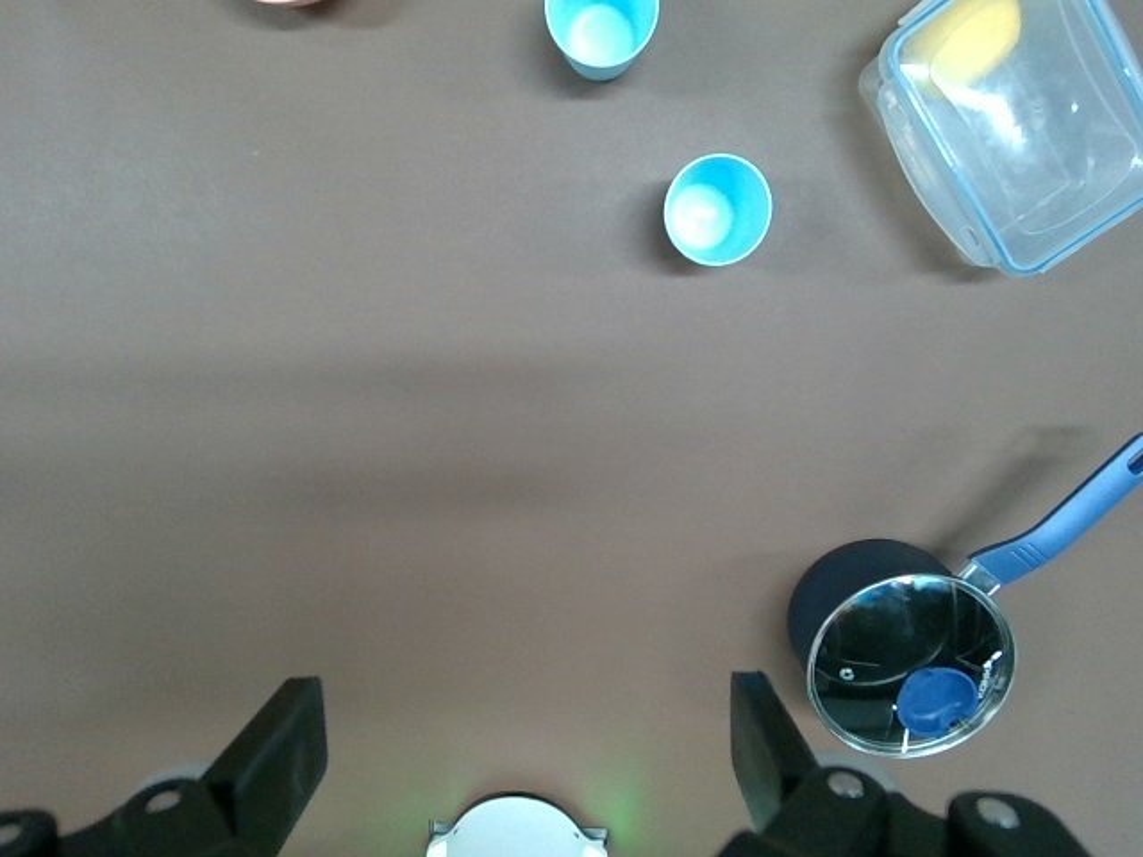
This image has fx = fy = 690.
Before the grasp: does the blue cup at (720,204) fit within a 0.12 m grip aperture? Answer yes or no.
Yes
